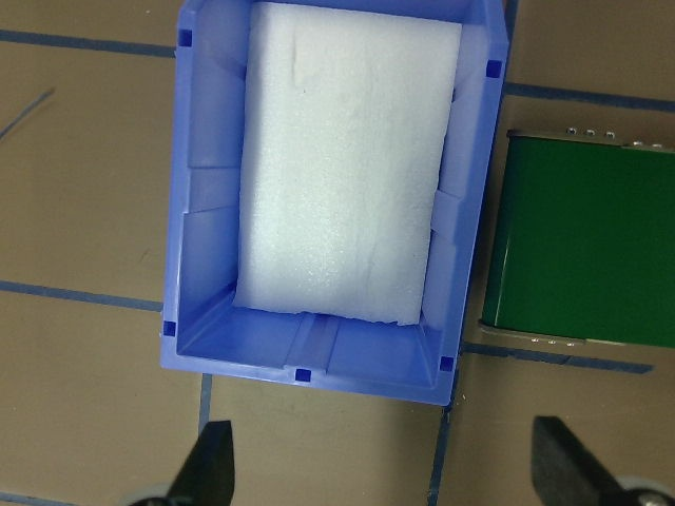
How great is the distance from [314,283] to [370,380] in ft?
0.406

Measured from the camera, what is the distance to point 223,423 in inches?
5.61

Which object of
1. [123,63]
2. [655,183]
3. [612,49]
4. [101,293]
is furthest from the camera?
[101,293]

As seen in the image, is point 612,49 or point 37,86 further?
point 37,86

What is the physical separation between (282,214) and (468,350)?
0.714 ft

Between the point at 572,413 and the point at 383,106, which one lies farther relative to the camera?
the point at 572,413

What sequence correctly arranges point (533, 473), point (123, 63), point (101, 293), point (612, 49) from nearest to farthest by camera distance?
point (533, 473) < point (612, 49) < point (123, 63) < point (101, 293)

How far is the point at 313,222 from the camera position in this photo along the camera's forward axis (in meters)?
0.424

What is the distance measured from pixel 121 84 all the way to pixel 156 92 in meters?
0.033

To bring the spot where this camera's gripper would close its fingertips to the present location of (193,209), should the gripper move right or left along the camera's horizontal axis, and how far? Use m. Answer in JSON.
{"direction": "left", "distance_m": 0.112}

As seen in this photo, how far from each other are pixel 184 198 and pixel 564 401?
1.290 ft

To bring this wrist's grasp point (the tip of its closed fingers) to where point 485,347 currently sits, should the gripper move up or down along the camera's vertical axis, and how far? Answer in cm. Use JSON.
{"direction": "down", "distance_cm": 3.0}

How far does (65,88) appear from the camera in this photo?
45.0cm

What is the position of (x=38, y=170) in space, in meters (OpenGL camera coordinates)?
(-0.287, 0.081, -0.465)

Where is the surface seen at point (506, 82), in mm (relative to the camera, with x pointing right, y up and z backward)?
(145, 150, -426)

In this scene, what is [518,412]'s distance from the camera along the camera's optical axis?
1.554ft

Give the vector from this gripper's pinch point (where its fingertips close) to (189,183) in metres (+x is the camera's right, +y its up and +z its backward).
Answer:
(-0.111, 0.104, -0.160)

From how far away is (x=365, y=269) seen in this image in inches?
16.88

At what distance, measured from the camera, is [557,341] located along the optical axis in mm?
386

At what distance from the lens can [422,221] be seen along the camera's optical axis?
16.49 inches

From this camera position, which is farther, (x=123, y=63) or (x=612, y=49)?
(x=123, y=63)

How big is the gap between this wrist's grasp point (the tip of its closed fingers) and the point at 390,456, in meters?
0.362

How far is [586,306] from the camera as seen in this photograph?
0.379 metres

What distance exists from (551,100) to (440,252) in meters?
0.181

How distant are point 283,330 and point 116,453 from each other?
0.853 ft

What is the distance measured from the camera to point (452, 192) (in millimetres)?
348

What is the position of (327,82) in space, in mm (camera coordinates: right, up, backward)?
(-11, 143, -406)
